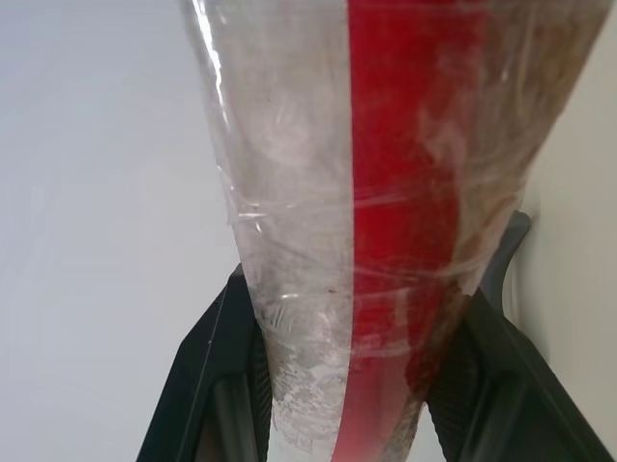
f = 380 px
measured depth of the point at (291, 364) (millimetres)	71
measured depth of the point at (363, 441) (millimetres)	76
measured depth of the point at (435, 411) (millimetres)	74
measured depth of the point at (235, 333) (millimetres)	65
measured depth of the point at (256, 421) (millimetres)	70
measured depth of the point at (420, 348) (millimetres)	64
